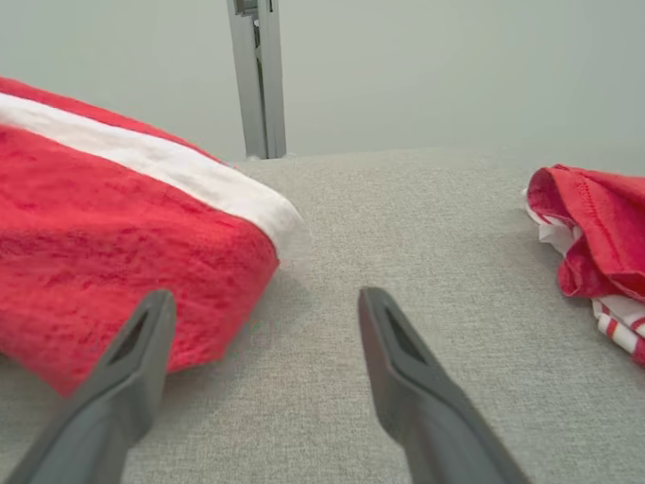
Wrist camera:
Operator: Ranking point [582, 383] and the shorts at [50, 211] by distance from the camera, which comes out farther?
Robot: point [582, 383]
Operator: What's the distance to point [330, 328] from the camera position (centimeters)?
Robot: about 26.2 centimeters
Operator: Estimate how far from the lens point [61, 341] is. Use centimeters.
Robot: about 17.4 centimeters
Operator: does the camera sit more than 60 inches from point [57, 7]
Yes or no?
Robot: no
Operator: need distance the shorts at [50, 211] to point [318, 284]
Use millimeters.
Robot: about 161 millimeters
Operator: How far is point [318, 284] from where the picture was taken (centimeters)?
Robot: about 29.2 centimeters
